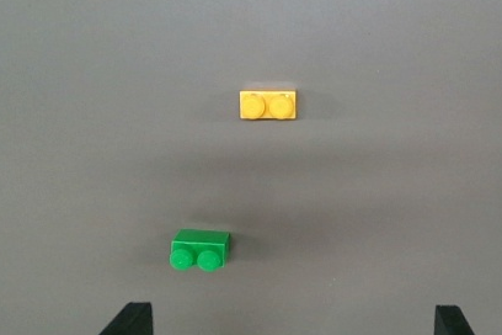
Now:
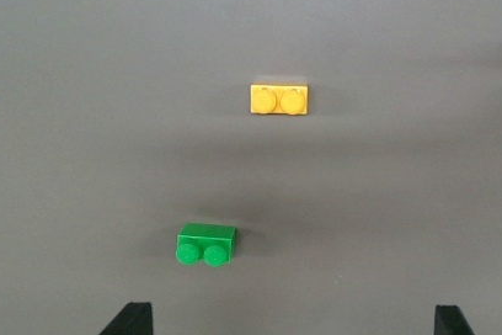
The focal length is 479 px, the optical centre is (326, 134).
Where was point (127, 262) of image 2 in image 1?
[122, 270]
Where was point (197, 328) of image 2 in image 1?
[193, 334]
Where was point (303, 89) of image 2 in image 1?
[291, 94]
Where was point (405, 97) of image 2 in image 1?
[393, 100]
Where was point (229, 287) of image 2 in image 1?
[224, 292]
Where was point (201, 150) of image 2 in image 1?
[193, 157]
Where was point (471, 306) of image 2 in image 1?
[466, 307]
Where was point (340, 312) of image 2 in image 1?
[335, 315]
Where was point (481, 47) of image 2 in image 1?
[466, 49]
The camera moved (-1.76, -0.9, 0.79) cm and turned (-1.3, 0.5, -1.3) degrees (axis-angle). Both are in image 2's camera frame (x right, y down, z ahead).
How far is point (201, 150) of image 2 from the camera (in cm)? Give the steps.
Same point in image 1: (193, 157)
Lens distortion: small
Corrected for the turn = (193, 157) rotated by (1.3, -0.5, 1.3) degrees = (188, 143)
Disparity in x = 188 − 201 = -13 px
Pixels from centre = 188 − 326 = -138 px
Depth = (focal length × move right − pixels from centre × move ahead) / disparity = (479 × (-1.76) − (-138) × 0.79) / (-13) = (-843.04 − (-109.02)) / (-13) = -734.02 / (-13) = 56.5 cm
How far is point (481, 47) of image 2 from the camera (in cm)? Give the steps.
Same point in image 1: (466, 49)
Lens distortion: small
Corrected for the turn = (466, 49) rotated by (1.3, -0.5, 1.3) degrees = (464, 41)
Disparity in x = 464 − 481 = -17 px
Pixels from centre = 464 − 326 = 138 px
Depth = (focal length × move right − pixels from centre × move ahead) / disparity = (479 × (-1.76) − 138 × 0.79) / (-17) = (-843.04 − 109.02) / (-17) = -952.06 / (-17) = 56.0 cm
